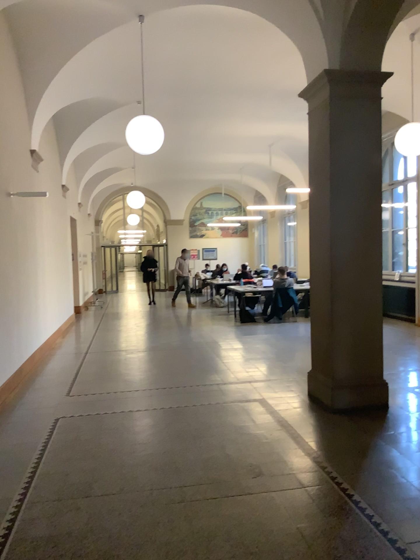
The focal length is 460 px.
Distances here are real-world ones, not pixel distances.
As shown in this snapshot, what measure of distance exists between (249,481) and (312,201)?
2.89 m

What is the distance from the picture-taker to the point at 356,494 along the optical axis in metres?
2.96

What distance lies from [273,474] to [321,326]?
78.0 inches

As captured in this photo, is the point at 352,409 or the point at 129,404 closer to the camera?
the point at 352,409

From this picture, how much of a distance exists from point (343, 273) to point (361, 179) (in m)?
0.92

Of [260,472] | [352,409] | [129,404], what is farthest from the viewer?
[129,404]

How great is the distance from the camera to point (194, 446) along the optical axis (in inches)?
148

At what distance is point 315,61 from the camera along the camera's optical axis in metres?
4.77

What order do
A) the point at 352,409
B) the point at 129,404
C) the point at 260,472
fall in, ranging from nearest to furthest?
the point at 260,472
the point at 352,409
the point at 129,404

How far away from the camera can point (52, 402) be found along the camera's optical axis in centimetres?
493

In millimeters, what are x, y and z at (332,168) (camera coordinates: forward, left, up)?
(4551, -1211, 1034)

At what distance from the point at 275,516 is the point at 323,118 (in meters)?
3.61

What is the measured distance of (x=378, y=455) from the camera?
3512 mm

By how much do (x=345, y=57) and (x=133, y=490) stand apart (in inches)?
165

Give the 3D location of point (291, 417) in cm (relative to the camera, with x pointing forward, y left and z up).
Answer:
(435, -77, -135)

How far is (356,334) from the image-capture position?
15.0 feet

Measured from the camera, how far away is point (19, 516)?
2814 millimetres

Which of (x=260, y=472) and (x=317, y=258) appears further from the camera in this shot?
(x=317, y=258)

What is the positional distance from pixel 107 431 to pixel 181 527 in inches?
64.8

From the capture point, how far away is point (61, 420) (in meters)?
4.41

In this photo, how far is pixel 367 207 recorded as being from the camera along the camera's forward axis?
4.51m

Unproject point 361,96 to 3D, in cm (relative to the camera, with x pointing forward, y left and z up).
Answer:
(448, -147, 171)
